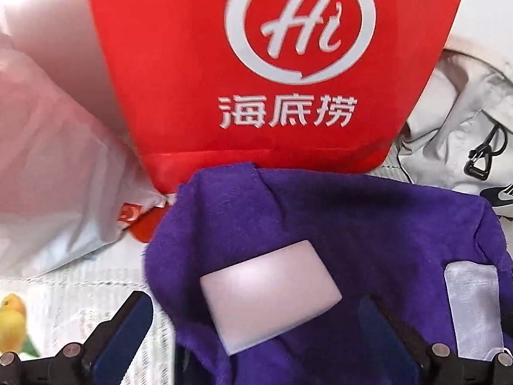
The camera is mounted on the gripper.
To pick up the white sponge block at (269, 300), how wide is it across in millimeters? Leave out the unit. Answer: 52
Give me the range from the camera to the white sponge block at (269, 300). Use millimeters. Leave out the unit. Answer: 157
Who's closer to the camera, the red paper bag at (273, 43) or the purple towel at (346, 232)? Answer: red paper bag
